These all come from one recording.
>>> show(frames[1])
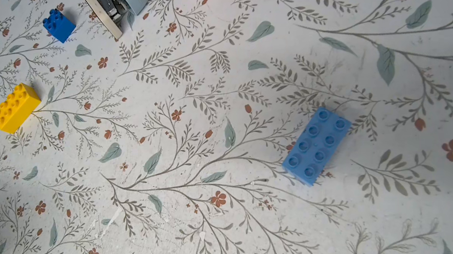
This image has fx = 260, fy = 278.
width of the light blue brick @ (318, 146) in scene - 33 millimeters.
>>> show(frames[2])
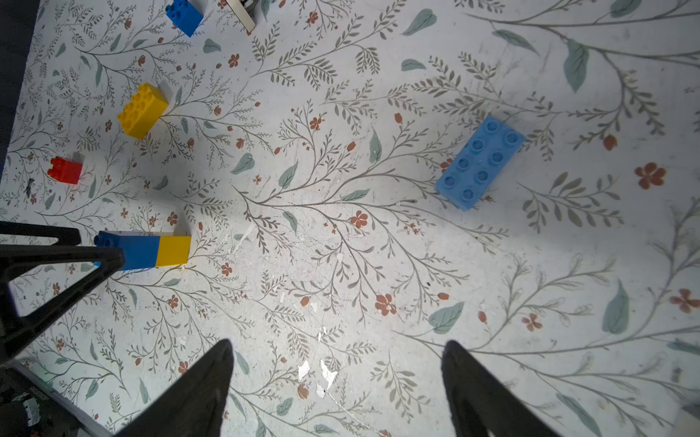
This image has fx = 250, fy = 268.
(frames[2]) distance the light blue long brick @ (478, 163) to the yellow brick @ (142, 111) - 395 millimeters.
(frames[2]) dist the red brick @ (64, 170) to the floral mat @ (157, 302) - 250 millimeters.
